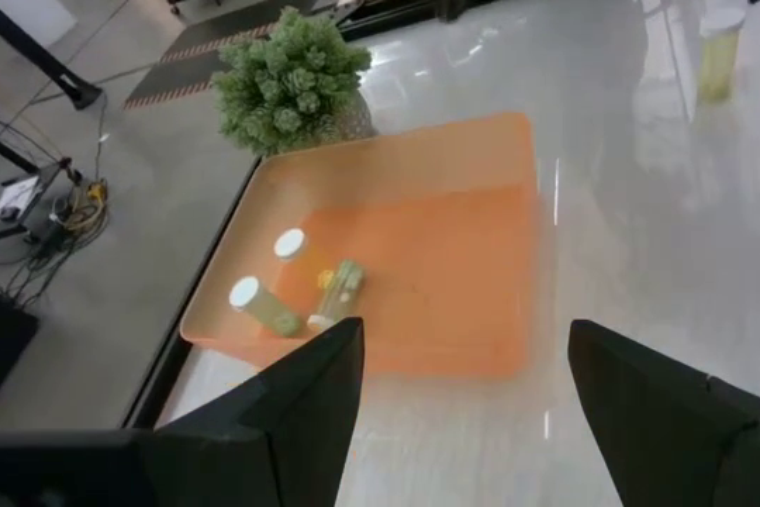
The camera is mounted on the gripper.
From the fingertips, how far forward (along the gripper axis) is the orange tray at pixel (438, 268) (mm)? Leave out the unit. 240
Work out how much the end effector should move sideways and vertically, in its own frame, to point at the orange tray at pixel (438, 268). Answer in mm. 3 to the left, 75 down
